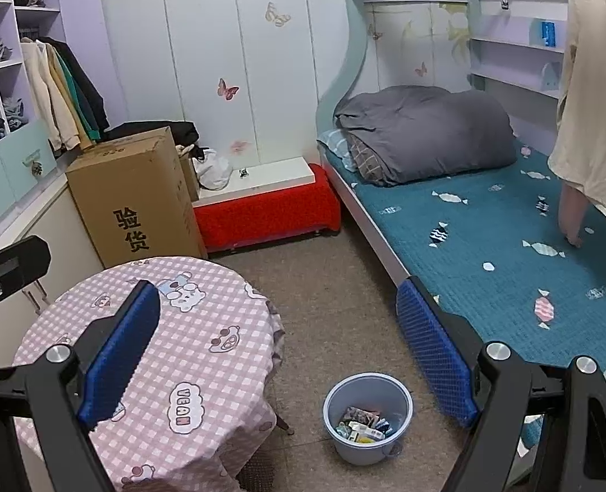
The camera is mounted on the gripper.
Can you tell how far the bin is from the camera? Answer in metres.
1.00 m.
